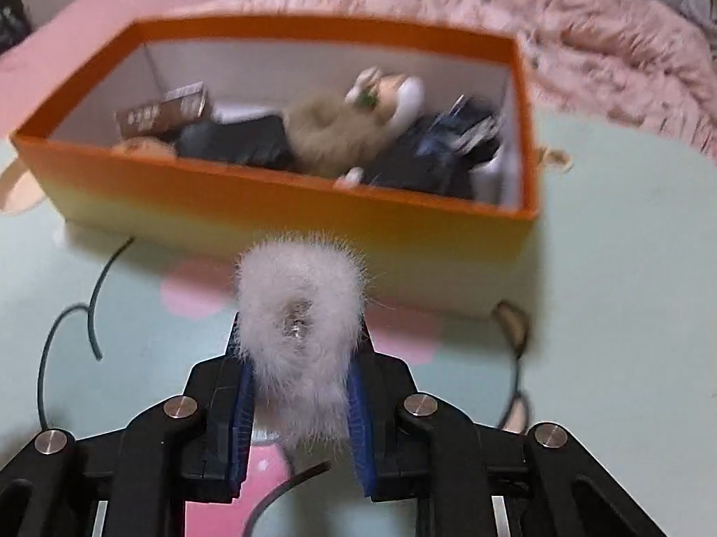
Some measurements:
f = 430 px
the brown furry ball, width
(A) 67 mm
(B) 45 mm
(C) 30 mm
B
